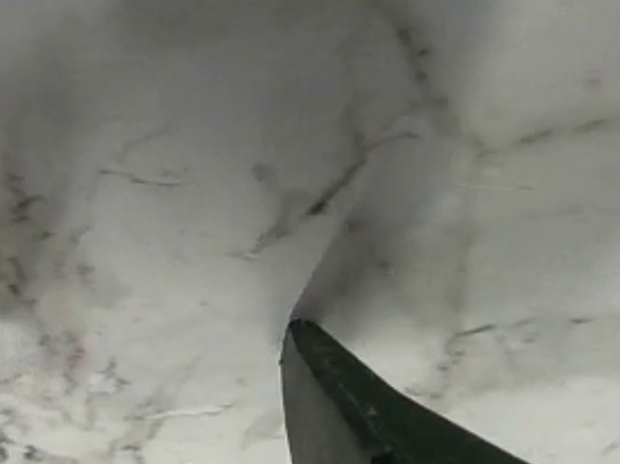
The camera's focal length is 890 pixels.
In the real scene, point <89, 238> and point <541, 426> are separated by 9.1 centimetres, point to point.
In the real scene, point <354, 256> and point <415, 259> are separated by 0.9 centimetres, point to point.
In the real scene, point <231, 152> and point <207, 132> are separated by 0.5 centimetres, point to point.
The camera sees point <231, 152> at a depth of 11.8 centimetres.
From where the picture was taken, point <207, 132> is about 11.6 centimetres away.
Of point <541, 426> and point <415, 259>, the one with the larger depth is point <541, 426>.
